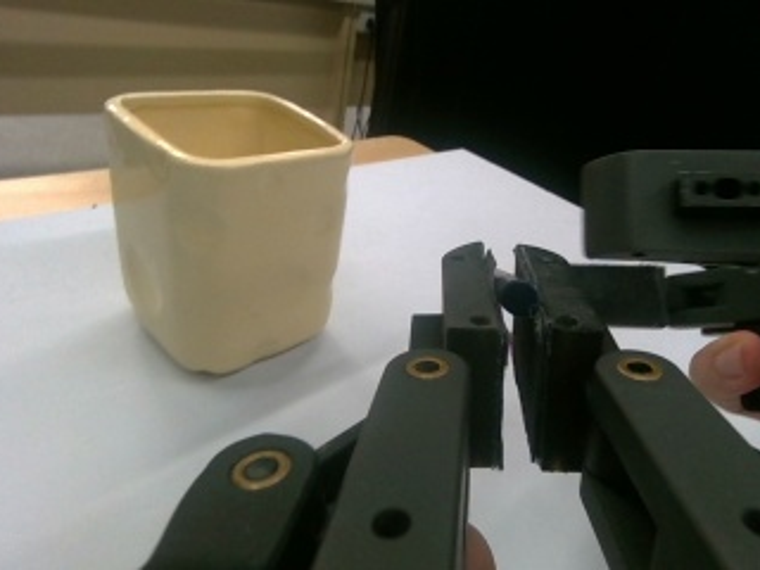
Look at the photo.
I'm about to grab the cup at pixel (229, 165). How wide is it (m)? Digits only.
0.10
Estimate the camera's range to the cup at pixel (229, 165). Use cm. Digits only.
19
